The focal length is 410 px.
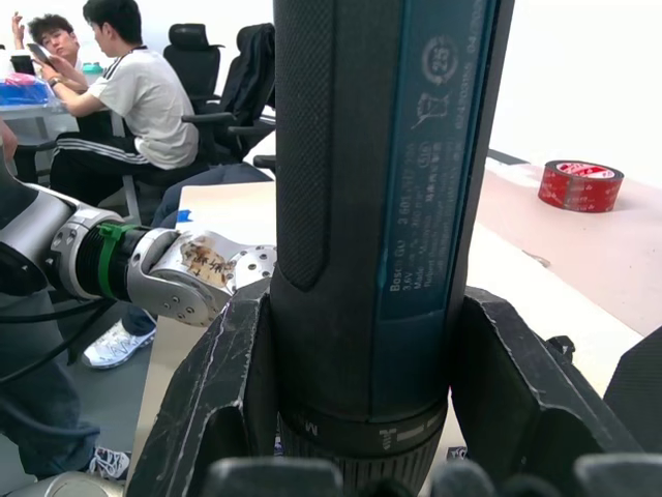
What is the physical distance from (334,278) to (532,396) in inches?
1.28

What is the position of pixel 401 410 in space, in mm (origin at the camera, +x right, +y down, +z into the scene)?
(13, 30, 74)

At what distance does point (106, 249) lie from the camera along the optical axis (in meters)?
0.278

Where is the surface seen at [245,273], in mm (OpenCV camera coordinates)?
(-54, 18, 260)

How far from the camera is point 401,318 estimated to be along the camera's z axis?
6.5 cm

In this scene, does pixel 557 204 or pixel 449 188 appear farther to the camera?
pixel 557 204

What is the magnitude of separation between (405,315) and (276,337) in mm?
26

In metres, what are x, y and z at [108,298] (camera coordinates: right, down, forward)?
(-0.167, 0.040, 0.303)

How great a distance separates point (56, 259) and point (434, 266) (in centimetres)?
30.9

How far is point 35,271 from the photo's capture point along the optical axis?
290 millimetres

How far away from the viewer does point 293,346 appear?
7.2 cm

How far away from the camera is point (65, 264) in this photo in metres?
0.285

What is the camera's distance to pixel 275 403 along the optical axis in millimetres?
81

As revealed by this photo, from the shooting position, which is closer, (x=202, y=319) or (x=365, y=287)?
(x=365, y=287)

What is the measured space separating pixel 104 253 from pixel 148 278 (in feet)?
0.135

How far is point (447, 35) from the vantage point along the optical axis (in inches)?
2.13

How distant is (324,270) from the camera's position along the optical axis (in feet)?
0.205

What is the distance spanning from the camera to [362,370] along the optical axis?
6.8 centimetres

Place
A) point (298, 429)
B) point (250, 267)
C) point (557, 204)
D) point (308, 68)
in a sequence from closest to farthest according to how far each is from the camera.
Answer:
point (308, 68) < point (298, 429) < point (250, 267) < point (557, 204)

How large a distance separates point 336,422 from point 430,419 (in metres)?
0.019

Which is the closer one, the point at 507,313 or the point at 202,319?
the point at 507,313

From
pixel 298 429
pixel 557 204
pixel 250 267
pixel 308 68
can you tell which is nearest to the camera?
pixel 308 68

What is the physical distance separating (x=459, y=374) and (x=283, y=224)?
0.148 ft
